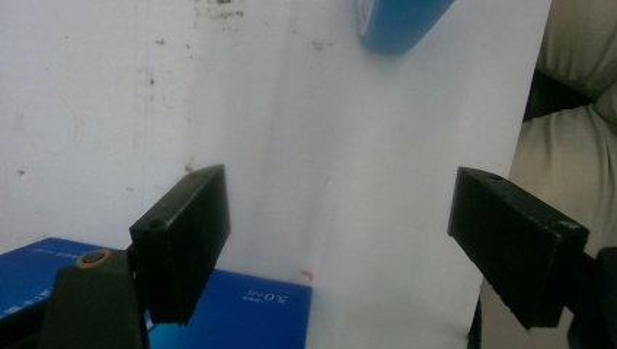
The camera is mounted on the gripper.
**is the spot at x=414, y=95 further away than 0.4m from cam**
no

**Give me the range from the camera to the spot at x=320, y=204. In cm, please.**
Somewhere near 26.1cm.

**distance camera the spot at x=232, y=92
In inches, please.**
Somewhere near 9.9in.

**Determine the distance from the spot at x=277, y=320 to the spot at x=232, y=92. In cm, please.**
About 17.6cm.

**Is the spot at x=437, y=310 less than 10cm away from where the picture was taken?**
no

